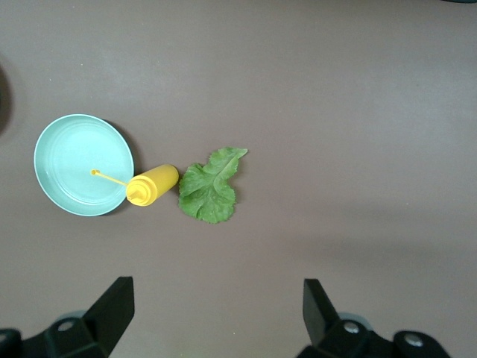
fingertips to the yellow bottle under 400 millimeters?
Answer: yes
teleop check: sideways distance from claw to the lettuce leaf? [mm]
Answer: left 52 millimeters
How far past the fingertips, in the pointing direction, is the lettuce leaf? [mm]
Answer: 401 millimeters
